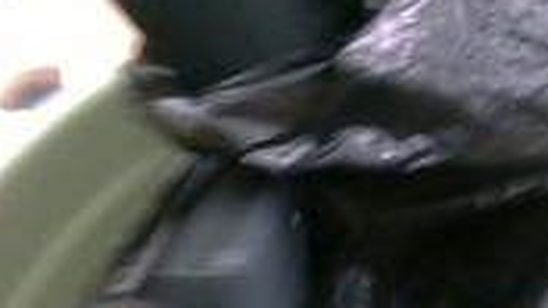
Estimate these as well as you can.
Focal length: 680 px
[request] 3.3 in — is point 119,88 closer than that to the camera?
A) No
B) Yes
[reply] A) No
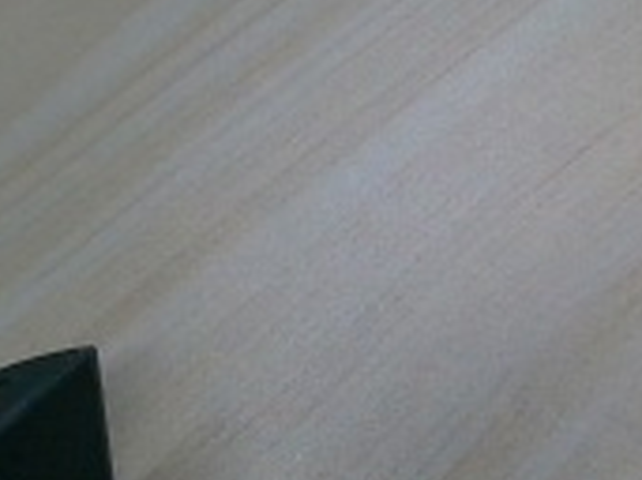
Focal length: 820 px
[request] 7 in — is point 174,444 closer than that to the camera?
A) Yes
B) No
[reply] A) Yes
